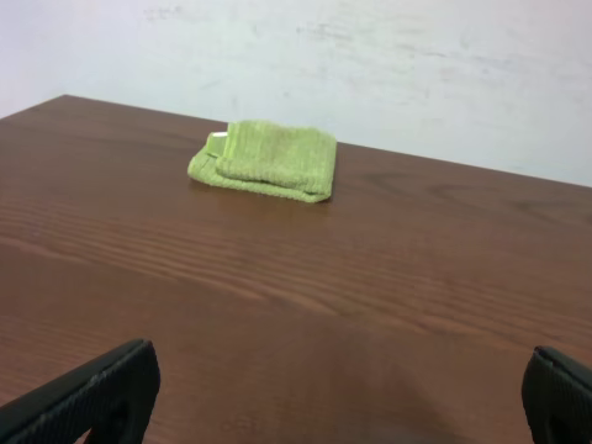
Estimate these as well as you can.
the surface at (70,43) ↔ the surface at (242,271) distance	59.0 centimetres
the surface at (70,43) distance to camera	71.4 centimetres
depth reading for the surface at (448,61)	56.2 centimetres
the surface at (156,88)-the surface at (242,271) closer to camera	the surface at (242,271)
the surface at (407,133)-the surface at (305,271) closer to camera	the surface at (305,271)
